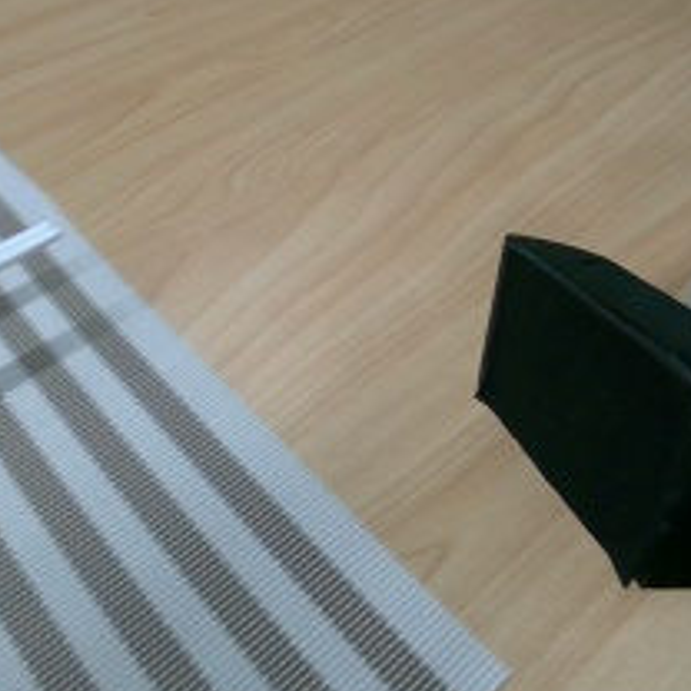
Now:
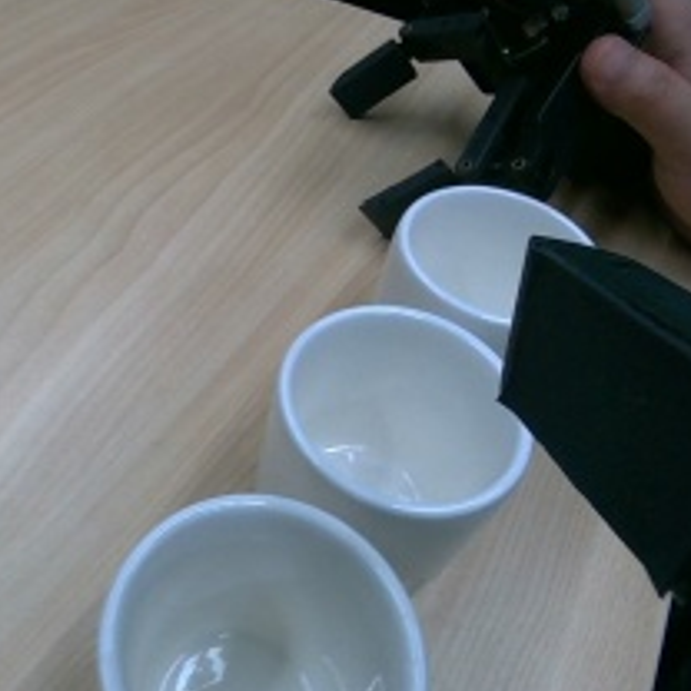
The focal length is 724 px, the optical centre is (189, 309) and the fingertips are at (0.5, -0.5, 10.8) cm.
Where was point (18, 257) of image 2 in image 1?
[464, 101]
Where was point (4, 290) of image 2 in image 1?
[454, 124]
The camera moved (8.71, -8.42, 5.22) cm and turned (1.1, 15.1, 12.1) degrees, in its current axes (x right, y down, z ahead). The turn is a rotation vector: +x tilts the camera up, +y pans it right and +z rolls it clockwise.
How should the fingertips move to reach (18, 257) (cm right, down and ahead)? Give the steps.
Same point in image 1: (464, 101)
Lens distortion: small
Corrected for the turn = (464, 101) rotated by (-1.1, -15.1, -12.1) degrees = (217, 96)
Shift in x = 217 - 18 = 199 px
Pixels from centre = 217 - 189 = 28 px
Depth = (focal length * move right - pixels from centre * move ahead) / shift = (724 * 8.71 - 28 * 5.22) / 199 = (6306.04 - 146.16) / 199 = 6159.88 / 199 = 31.0 cm
Right of the camera = (x - centre x) * depth / focal length = (18 - 189) * 31.0 / 724 = -7.3 cm
Down from the camera = (y - centre y) * depth / focal length = (257 - 309) * 31.0 / 724 = -2.2 cm
From the fingertips = (right, down, depth) - fingertips = (-7.3, -2.2, 31.0) - (0.5, -0.5, 10.8) = (-7.8, -1.7, 20.2) cm
Would the fingertips close on that exact spot? no
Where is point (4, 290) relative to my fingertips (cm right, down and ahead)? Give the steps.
Same point in image 1: (454, 124)
Lens distortion: small
Corrected for the turn = (454, 124) rotated by (-1.1, -15.1, -12.1) degrees = (213, 119)
Shift in x = 213 - 4 = 209 px
Pixels from centre = 213 - 189 = 24 px
Depth = (focal length * move right - pixels from centre * move ahead) / shift = (724 * 8.71 - 24 * 5.22) / 209 = (6306.04 - 125.28) / 209 = 6180.76 / 209 = 29.6 cm
Right of the camera = (x - centre x) * depth / focal length = (4 - 189) * 29.6 / 724 = -7.6 cm
Down from the camera = (y - centre y) * depth / focal length = (290 - 309) * 29.6 / 724 = -0.8 cm
From the fingertips = (right, down, depth) - fingertips = (-7.6, -0.8, 29.6) - (0.5, -0.5, 10.8) = (-8.1, -0.3, 18.8) cm
Would the fingertips close on that exact spot? no
